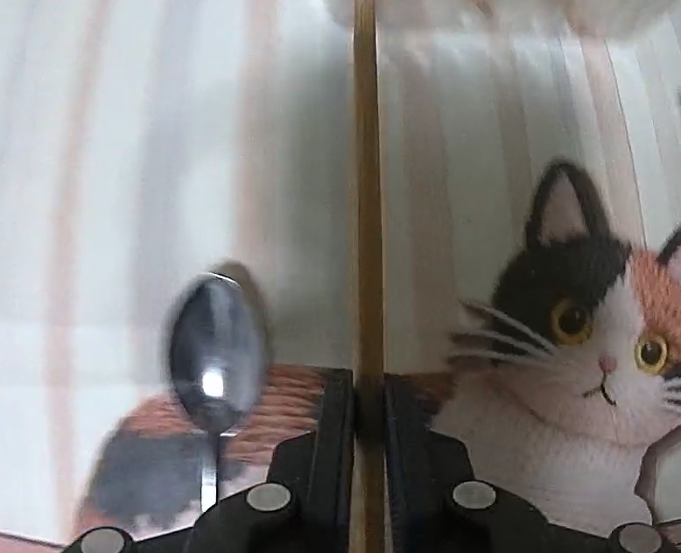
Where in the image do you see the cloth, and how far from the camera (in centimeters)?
(27, 114), 22.2 centimeters

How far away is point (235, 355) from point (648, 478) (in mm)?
192

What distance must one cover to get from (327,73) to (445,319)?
116mm

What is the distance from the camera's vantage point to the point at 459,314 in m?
0.213

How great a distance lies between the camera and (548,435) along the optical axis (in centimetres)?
20.7

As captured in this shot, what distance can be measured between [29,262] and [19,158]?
0.050 metres

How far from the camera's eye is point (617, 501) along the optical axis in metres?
0.205

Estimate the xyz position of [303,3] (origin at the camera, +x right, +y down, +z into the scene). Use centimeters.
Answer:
(-1.8, -12.6, 22.7)

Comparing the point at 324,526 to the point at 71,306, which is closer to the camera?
the point at 324,526

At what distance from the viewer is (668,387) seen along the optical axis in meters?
0.211

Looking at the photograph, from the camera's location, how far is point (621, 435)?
209mm

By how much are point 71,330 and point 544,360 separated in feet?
0.658

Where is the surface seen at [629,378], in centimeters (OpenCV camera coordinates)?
(12.7, 4.6, 21.1)

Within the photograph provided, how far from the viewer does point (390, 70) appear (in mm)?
223

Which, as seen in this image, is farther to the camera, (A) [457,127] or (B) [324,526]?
(A) [457,127]

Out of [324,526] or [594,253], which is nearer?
[324,526]

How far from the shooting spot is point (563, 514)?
0.204 meters

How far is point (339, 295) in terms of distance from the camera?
0.215 meters

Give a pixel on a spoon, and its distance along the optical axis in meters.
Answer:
[217,348], 0.213 meters

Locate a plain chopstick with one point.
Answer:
(364, 182)
